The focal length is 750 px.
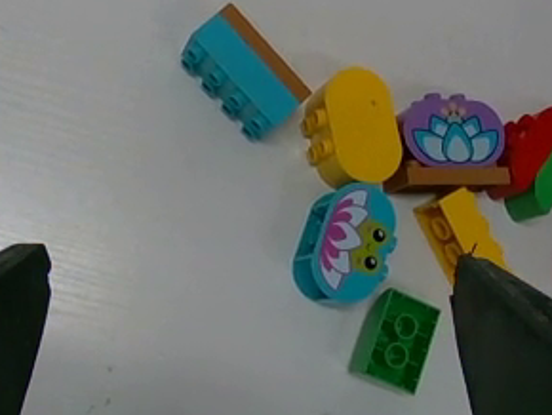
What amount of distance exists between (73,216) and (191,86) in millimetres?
92

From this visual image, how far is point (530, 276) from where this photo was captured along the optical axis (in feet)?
1.460

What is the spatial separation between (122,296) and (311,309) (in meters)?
0.099

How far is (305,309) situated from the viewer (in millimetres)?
399

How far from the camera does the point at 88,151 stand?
0.376 meters

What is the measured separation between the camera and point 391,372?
1.295ft

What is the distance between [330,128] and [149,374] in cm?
15.3

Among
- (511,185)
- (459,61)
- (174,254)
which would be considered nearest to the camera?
(174,254)

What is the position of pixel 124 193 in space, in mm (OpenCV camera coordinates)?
(-77, -7, 379)

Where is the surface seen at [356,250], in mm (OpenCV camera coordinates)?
(41, 21, 379)

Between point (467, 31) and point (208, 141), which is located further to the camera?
point (467, 31)

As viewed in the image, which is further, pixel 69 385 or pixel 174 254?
pixel 174 254

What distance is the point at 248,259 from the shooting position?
0.394 meters

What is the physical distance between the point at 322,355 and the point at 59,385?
0.134 m

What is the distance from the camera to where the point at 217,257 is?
1.276 feet

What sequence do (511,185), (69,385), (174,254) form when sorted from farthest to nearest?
(511,185) → (174,254) → (69,385)

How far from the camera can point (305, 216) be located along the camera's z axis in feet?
1.333

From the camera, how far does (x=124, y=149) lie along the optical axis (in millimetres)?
382

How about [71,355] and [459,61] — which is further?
[459,61]

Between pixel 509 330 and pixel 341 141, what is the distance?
277mm

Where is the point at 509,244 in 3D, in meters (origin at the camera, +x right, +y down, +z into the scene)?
(0.138, 0.022, 0.443)

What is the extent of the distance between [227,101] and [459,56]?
154 mm

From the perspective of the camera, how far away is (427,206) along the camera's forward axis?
41.4 cm
